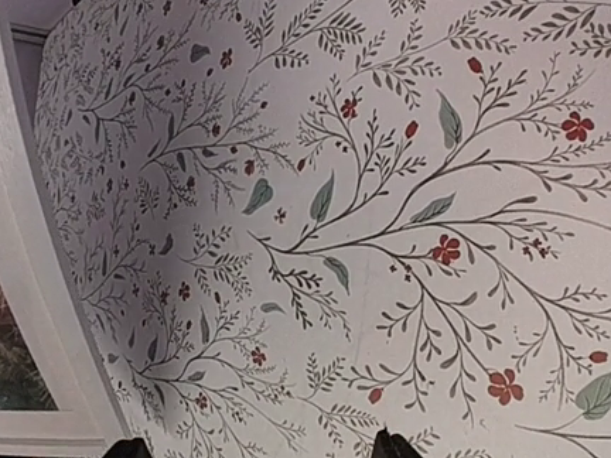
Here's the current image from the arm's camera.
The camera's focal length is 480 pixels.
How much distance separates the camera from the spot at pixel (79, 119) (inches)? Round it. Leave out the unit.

24

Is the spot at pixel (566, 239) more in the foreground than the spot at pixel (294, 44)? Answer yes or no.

yes

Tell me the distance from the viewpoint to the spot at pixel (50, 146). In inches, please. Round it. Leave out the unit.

28

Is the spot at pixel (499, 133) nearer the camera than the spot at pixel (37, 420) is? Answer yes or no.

yes

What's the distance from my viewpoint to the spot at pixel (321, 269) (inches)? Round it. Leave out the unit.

12

